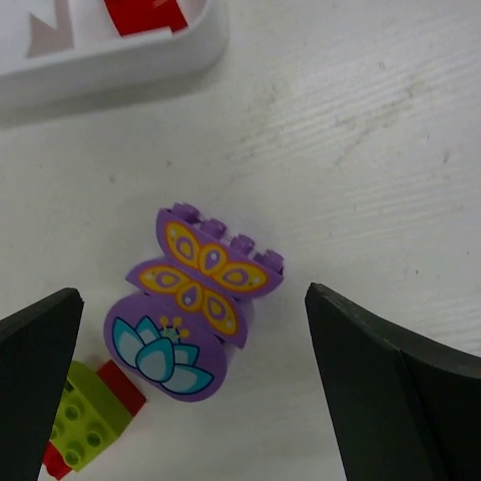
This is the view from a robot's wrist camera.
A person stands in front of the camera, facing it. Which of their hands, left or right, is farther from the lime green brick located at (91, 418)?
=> left
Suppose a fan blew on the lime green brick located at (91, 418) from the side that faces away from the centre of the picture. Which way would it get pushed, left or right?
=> right
